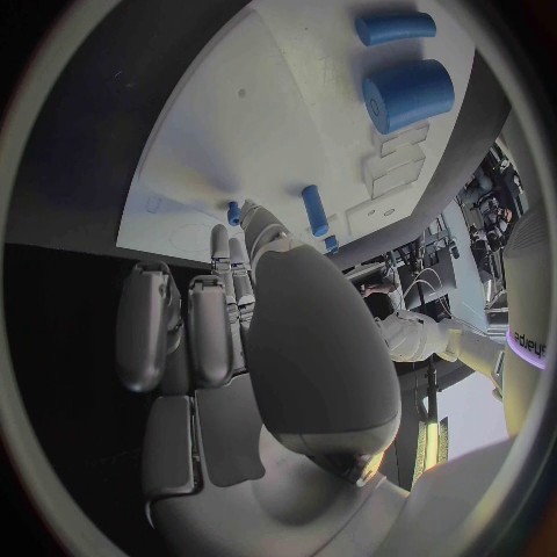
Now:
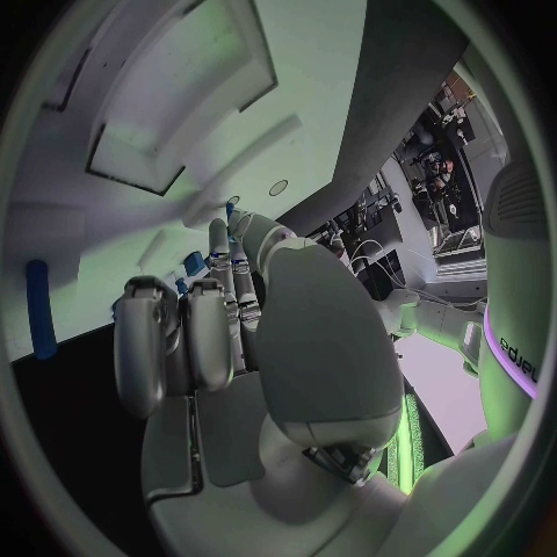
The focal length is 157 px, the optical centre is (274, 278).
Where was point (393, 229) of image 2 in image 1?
[449, 273]
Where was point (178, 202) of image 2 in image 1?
[354, 202]
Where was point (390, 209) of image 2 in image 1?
[447, 252]
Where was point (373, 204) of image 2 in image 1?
[431, 244]
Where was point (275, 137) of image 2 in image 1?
[400, 189]
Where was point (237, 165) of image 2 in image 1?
[383, 196]
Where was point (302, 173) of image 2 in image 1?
[400, 207]
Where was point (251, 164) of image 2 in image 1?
[388, 197]
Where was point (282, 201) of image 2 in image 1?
[384, 221]
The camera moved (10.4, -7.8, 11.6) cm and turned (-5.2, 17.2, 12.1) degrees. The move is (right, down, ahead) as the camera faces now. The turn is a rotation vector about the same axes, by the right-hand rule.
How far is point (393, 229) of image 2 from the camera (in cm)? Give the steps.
In image 1: (449, 273)
Lens distortion: too large to triangulate
Depth by eye ≈ 124.0 cm
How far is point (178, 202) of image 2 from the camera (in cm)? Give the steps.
In image 1: (354, 202)
Lens distortion: too large to triangulate
Depth by eye ≈ 10.0 cm
